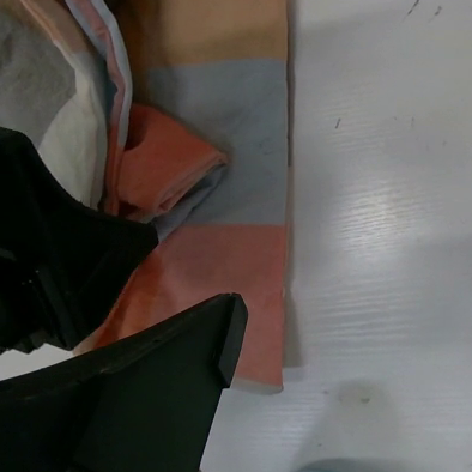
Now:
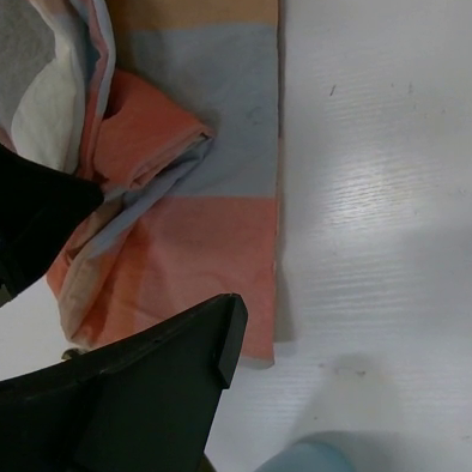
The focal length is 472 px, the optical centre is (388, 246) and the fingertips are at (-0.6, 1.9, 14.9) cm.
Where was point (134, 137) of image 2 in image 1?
[154, 166]
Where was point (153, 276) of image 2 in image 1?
[164, 302]
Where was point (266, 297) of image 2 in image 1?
[275, 323]
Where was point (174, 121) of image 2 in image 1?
[194, 149]
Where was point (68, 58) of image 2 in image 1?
[88, 93]
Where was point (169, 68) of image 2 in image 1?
[184, 103]
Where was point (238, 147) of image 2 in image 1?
[250, 177]
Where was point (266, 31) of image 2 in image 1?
[276, 66]
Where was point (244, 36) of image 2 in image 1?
[256, 71]
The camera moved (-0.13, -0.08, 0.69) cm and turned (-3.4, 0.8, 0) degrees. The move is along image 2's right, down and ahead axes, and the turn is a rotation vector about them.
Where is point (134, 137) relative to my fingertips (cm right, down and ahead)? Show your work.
Match in image 1: (154, 166)
Lens distortion: small
Corrected for the turn = (154, 166) rotated by (3.4, -0.8, 0) degrees = (143, 136)
Shift in x = 143 - 134 = 9 px, too small to triangulate
Estimated depth ~ 25.8 cm
Right of the camera ~ -14.0 cm
Down from the camera ~ -6.1 cm
Offset = (right, down, depth) - fingertips = (-14.0, -6.1, 25.8) - (-0.6, 1.9, 14.9) = (-13.4, -8.0, 10.9) cm
Between the fingers? no
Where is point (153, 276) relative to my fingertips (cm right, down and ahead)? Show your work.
Match in image 1: (164, 302)
Lens distortion: small
Corrected for the turn = (164, 302) rotated by (3.4, -0.8, 0) degrees = (157, 274)
Shift in x = 157 - 153 = 4 px, too small to triangulate
Estimated depth ~ 30.9 cm
Right of the camera = (x - centre x) * depth / focal length = (153 - 388) * 30.9 / 472 = -15.4 cm
Down from the camera = (y - centre y) * depth / focal length = (276 - 246) * 30.9 / 472 = 2.0 cm
Offset = (right, down, depth) - fingertips = (-15.4, 2.0, 30.9) - (-0.6, 1.9, 14.9) = (-14.8, 0.1, 16.0) cm
Between the fingers? no
